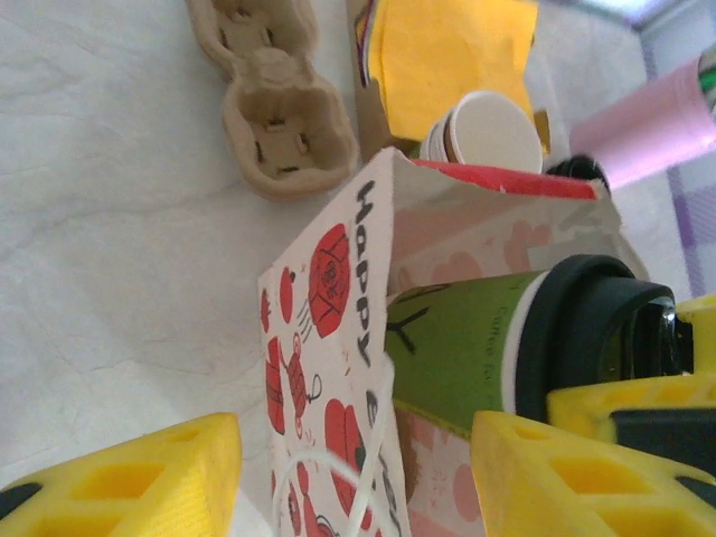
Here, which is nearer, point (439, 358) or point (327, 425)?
point (439, 358)

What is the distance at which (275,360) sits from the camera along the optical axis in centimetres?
31.9

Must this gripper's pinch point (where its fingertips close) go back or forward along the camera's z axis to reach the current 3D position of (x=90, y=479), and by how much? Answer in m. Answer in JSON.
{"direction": "back", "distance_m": 0.027}

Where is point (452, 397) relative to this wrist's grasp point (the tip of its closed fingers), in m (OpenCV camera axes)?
(0.038, 0.013, 0.074)

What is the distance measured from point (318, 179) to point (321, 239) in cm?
16.0

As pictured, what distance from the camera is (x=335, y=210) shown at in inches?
7.76

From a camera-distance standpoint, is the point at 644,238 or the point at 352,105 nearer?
the point at 352,105

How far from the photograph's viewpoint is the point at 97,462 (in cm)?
6.9

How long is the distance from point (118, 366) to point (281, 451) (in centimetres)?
13.9

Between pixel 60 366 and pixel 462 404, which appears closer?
pixel 462 404

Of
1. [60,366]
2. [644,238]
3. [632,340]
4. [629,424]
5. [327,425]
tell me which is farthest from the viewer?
[644,238]

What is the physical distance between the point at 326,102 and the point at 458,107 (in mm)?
119

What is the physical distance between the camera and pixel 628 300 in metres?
0.14

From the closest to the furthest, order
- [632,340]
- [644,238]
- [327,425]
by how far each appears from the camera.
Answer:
[632,340], [327,425], [644,238]

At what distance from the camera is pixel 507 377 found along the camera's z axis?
0.460 feet

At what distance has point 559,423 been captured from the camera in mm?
123

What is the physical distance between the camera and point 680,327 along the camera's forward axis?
164 mm

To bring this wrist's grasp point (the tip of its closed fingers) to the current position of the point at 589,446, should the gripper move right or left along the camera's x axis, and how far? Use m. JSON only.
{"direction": "right", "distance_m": 0.039}

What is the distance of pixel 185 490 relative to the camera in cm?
6.5

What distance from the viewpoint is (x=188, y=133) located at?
0.38 meters

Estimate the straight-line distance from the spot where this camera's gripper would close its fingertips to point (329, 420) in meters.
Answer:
0.12

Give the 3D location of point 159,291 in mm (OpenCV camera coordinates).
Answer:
(-154, 17, 351)

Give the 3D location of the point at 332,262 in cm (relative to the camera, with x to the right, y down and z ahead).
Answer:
(-0.8, -0.3, 19.7)

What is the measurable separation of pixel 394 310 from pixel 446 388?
0.206 feet

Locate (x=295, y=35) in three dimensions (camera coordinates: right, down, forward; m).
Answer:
(-0.050, -0.210, 0.390)

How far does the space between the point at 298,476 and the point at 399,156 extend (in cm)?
21.2

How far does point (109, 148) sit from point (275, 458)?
0.920 ft
